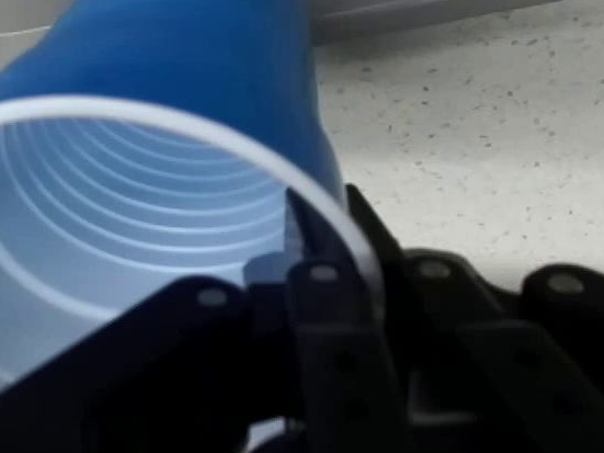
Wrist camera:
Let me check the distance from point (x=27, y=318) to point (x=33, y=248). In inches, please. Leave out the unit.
0.7
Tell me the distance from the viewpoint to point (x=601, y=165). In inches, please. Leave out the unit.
13.9
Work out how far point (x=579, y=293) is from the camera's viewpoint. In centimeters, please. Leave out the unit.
12.9
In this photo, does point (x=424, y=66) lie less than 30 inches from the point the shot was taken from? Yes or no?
yes
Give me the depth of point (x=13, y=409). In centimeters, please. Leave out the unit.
9.4
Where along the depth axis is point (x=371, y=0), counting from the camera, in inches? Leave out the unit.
10.4
